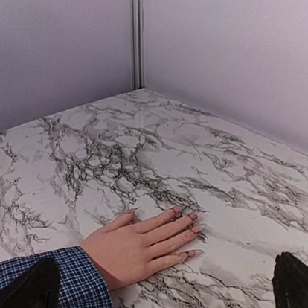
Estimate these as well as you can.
**In this picture, how far from the camera is the nails at (194, 229), in centimetres?**
That's 31.0 centimeters.

**From where this photo was taken, how far away is point (173, 239), in centimetres?**
Roughly 29.5 centimeters from the viewpoint.

**I want to know how far point (173, 239) is from the nails at (194, 229). Measure in centimetres.**
My estimate is 3.2 centimeters.

**Quick one: depth of point (167, 205), in centimetres?**
Point (167, 205) sits about 37.1 centimeters away.

**Figure out whether point (89, 182) or point (193, 259) is nearer the camera.**
Point (193, 259) is the nearer one.

